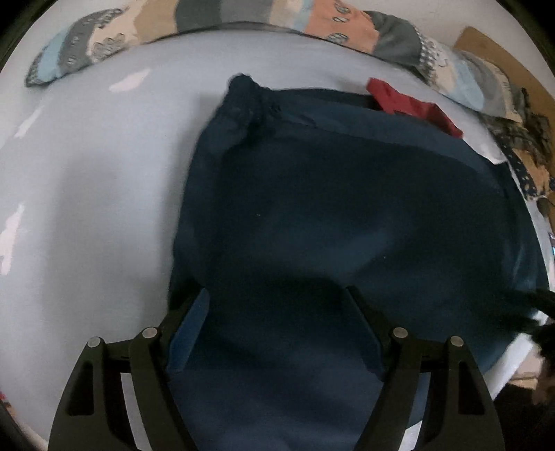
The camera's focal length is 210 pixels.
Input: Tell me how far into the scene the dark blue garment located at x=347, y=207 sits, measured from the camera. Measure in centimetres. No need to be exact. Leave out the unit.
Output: 13
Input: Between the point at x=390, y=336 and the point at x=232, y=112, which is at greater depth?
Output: point at x=232, y=112
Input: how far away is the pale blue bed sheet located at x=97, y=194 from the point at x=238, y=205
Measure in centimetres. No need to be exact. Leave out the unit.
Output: 14
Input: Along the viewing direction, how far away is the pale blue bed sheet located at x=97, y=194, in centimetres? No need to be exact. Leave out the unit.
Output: 14
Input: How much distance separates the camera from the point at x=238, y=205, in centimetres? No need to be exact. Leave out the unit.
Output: 13
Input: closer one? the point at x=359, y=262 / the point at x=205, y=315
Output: point at x=205, y=315
